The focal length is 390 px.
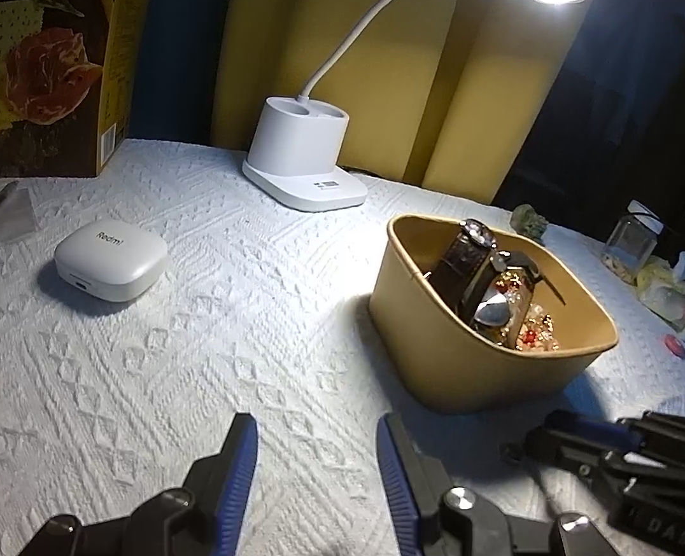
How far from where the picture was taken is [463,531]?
6.6 centimetres

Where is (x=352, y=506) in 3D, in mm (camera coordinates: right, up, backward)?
(5, -89, -135)

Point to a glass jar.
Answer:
[631,246]

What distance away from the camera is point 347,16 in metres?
0.316

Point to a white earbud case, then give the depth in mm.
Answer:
(108, 265), 167 mm

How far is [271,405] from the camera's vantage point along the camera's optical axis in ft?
0.532

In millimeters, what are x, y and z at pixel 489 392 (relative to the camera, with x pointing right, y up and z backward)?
(74, -55, -178)

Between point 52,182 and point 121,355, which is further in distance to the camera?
point 52,182

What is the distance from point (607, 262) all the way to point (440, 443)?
497mm

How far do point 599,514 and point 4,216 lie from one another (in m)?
0.424

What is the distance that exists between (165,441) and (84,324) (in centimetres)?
7.6

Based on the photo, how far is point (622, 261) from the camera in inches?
19.29

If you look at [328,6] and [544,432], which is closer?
[544,432]

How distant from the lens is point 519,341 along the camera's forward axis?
0.842 ft

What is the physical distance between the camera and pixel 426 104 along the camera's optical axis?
429 millimetres

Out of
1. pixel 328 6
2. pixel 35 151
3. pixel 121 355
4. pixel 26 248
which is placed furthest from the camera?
pixel 328 6

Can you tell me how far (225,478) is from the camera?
3.15 inches

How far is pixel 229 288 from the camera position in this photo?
0.213 metres

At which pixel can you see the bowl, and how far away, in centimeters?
(447, 348), 16.8 centimeters

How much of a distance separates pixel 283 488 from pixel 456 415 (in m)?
0.102

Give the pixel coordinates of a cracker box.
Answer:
[0,49]
